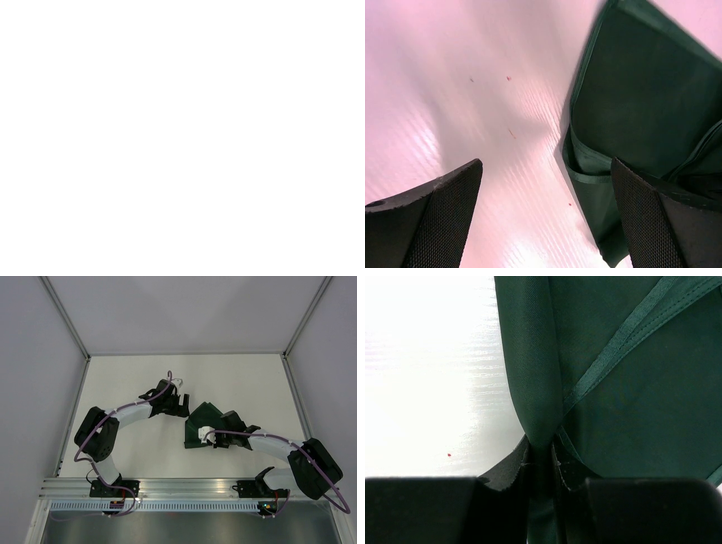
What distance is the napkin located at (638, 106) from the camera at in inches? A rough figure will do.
9 inches
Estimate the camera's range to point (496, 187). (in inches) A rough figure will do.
8 inches
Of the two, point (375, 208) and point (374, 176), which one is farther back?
point (374, 176)
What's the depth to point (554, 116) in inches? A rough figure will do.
8 inches
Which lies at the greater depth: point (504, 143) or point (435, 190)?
point (504, 143)
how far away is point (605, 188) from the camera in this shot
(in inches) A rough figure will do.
9 inches
